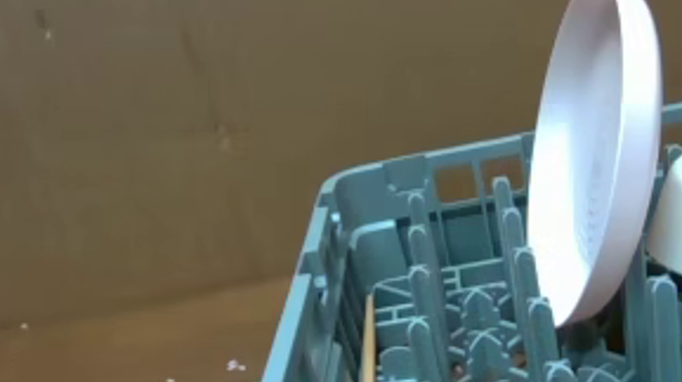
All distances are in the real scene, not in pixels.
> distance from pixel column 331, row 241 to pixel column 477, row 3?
22.0 centimeters.
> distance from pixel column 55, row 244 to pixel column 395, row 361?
36.0 centimeters.
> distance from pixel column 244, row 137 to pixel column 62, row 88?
14.1 centimeters.
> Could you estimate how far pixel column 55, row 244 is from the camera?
65.6 centimeters.
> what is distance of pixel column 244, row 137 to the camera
61.5 centimeters.
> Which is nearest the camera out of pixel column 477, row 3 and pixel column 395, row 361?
Pixel column 395, row 361.
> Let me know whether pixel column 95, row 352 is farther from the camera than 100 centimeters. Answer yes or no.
No.
